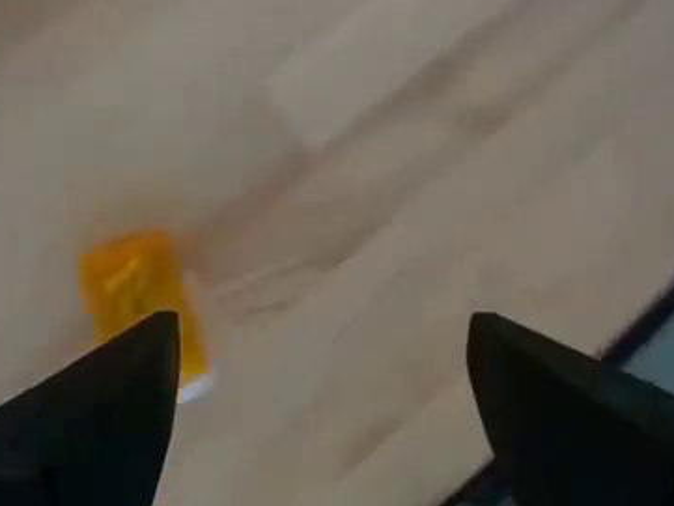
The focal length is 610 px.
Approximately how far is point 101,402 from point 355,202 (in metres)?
0.24

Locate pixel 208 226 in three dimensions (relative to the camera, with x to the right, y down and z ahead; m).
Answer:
(-0.060, -0.012, 0.274)

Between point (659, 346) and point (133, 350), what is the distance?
0.39m

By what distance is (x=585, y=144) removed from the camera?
0.35 m

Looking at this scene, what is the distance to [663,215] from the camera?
380mm

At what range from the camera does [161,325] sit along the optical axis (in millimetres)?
96

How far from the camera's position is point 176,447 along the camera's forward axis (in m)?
0.28

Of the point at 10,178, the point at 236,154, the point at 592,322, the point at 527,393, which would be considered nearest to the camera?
the point at 527,393

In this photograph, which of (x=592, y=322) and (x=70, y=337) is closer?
(x=70, y=337)

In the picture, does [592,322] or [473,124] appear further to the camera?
[592,322]

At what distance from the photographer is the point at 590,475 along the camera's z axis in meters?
0.08

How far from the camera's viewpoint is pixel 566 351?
9.1 centimetres

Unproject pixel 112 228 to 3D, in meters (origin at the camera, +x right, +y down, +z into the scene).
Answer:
(-0.099, -0.011, 0.258)

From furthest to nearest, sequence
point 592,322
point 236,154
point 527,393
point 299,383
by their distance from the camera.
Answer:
point 592,322 > point 299,383 > point 236,154 > point 527,393

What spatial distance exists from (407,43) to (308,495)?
0.23 m

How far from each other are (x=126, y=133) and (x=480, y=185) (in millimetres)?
183

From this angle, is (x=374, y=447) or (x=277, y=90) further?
(x=374, y=447)

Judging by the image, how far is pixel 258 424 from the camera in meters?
0.30

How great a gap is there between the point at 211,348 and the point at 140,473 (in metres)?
0.20

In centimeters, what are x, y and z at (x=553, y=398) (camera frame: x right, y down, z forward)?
(2.8, 1.9, 8.3)

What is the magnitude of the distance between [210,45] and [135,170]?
0.07 meters

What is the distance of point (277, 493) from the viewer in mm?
308

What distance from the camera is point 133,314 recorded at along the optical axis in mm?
256
